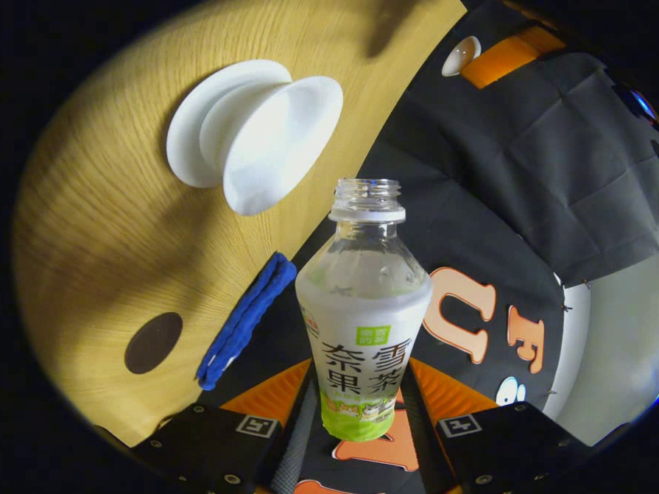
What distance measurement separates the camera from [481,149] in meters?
0.68

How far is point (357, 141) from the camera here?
48.0 centimetres

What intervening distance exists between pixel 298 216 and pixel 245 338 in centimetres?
29.4

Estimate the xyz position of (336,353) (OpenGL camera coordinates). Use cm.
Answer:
(0.2, -4.7, -8.3)

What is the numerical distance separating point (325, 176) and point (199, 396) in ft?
2.19

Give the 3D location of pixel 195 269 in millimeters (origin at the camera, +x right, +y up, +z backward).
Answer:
(-134, -23, -207)

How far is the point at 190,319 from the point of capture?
0.800 feet

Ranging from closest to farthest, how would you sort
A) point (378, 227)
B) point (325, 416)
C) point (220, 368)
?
point (378, 227) → point (325, 416) → point (220, 368)

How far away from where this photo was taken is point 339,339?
79 millimetres

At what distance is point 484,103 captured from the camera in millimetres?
553

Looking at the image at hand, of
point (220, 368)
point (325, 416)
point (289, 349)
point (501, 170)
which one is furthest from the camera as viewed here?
point (501, 170)

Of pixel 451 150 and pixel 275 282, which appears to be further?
pixel 451 150

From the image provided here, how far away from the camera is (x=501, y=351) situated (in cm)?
58.6

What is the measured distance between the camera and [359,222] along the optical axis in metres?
0.08

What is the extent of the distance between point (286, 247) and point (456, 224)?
0.64 metres

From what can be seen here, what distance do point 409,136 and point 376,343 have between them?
2.745 feet

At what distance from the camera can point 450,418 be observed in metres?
0.06

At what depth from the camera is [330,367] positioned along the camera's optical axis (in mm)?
90

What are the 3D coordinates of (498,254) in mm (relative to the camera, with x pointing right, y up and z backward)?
(688, -27, -786)

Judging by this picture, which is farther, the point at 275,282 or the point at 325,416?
the point at 275,282

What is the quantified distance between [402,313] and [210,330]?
0.37 m

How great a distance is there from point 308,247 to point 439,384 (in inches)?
23.66
